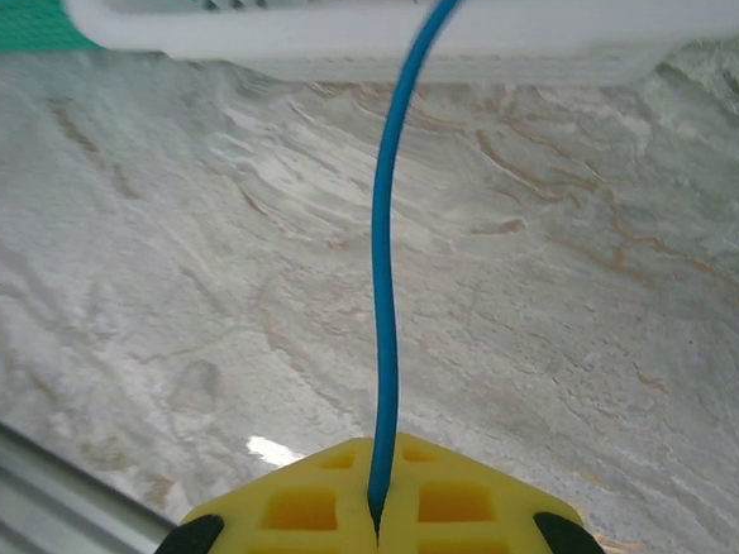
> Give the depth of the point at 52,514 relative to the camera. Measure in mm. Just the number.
300
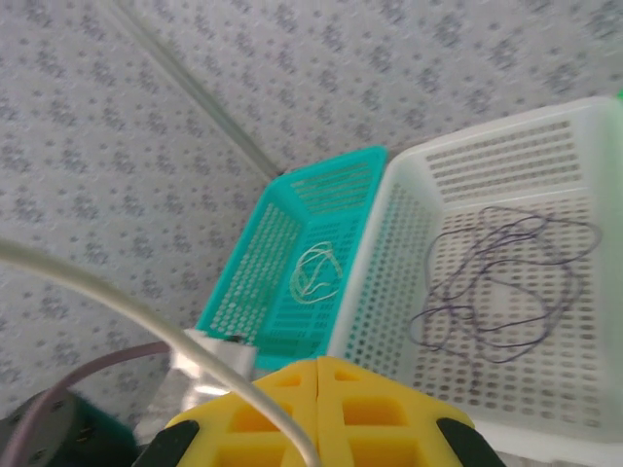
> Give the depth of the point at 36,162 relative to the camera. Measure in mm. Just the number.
648
